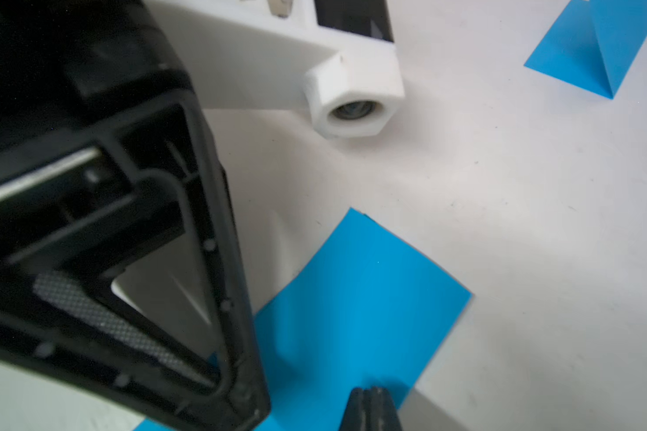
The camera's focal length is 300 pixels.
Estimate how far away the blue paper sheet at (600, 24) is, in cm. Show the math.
Actual size ≈ 6.3 cm
Endpoints: (566, 6), (641, 46)
Size in pixels = √((641 − 566)² + (46 − 6)²) = 85 px
Distance from the camera = focal length × actual size / size in pixels = 300 × 6.3 / 85 = 22.2 cm
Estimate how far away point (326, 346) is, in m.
0.11
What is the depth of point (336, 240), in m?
0.13
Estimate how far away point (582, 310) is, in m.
0.12
